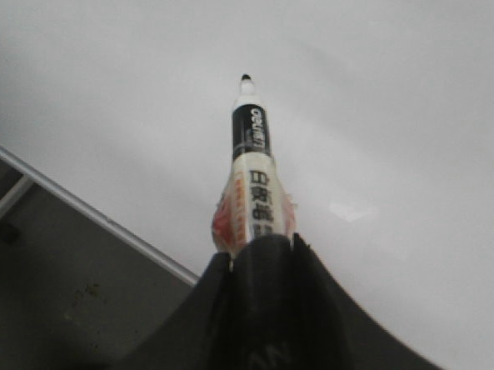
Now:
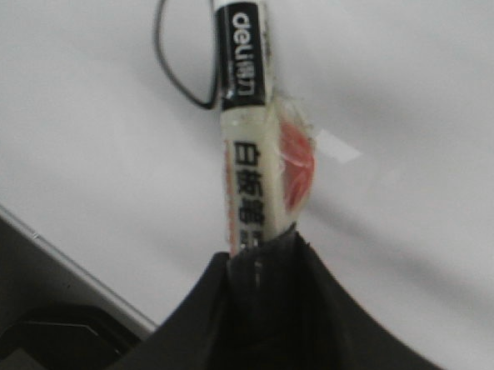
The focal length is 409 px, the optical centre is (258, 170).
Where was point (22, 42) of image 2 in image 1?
[139, 57]
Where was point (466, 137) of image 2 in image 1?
[381, 50]
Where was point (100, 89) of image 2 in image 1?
[185, 76]
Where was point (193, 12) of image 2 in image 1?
[244, 17]
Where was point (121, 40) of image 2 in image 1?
[202, 42]
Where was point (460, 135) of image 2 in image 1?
[378, 50]
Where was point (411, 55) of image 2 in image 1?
[349, 14]
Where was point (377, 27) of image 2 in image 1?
[333, 4]
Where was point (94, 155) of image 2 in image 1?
[174, 127]
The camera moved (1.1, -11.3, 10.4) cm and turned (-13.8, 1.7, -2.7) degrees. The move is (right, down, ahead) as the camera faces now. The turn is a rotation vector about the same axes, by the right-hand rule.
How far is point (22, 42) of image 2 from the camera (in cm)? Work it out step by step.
In image 1: (139, 57)
Lens distortion: small
Corrected for the turn = (139, 57) rotated by (13.8, -1.7, 2.7) degrees = (121, -68)
Shift in y = -68 - 42 = -110 px
Pixels from centre = -68 - 170 = -238 px
Depth = (focal length · move down - pixels from centre · move ahead) / shift = (409 · (-11.3) - (-238) · 10.4) / (-110) = (-4621.7 - (-2475.2)) / (-110) = -2146.5 / (-110) = 19.5 cm
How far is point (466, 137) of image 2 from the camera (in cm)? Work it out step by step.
In image 1: (381, 50)
Lens distortion: small
Corrected for the turn = (381, 50) rotated by (13.8, -1.7, 2.7) degrees = (389, -59)
Shift in y = -59 - 137 = -196 px
Pixels from centre = -59 - 170 = -229 px
Depth = (focal length · move down - pixels from centre · move ahead) / shift = (409 · (-11.3) - (-229) · 10.4) / (-196) = (-4621.7 - (-2381.6)) / (-196) = -2240.1 / (-196) = 11.4 cm
